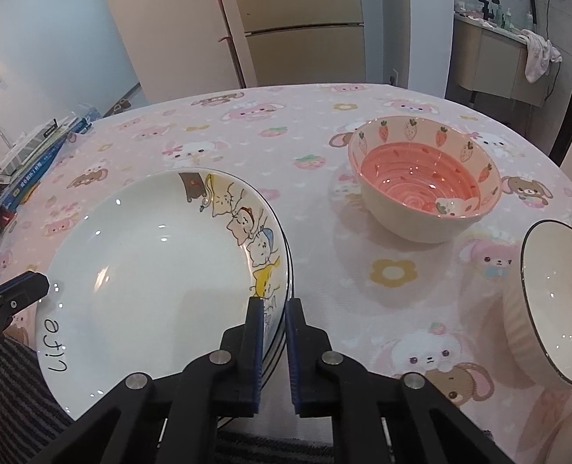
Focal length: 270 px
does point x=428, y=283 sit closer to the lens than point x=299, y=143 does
Yes.

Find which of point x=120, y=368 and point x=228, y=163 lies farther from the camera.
point x=228, y=163

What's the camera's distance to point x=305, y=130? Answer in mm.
319

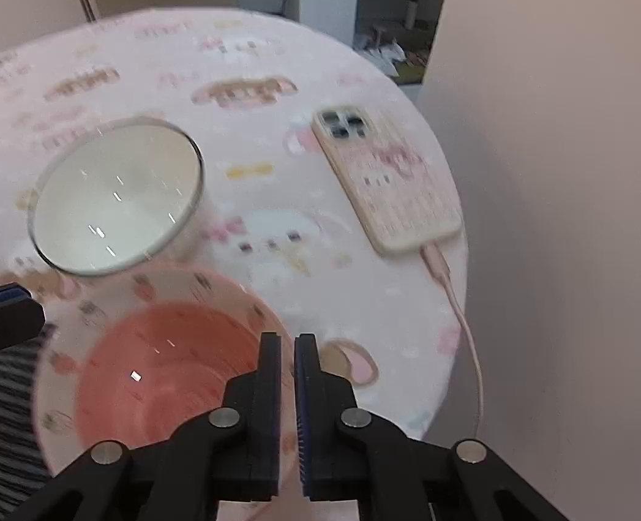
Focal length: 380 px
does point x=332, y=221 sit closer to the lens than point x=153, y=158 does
No.

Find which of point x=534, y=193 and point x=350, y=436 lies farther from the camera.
point x=534, y=193

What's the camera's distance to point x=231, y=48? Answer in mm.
375

